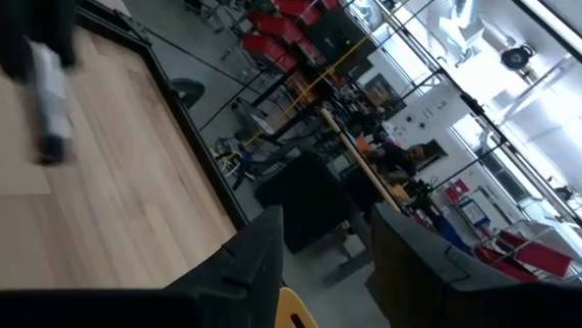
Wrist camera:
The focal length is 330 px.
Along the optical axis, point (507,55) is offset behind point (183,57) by 0.6m.
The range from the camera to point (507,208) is 4.2m.
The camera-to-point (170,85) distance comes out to 0.6m.
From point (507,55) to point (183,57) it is 3.6m.
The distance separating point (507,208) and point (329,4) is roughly 3.4m.
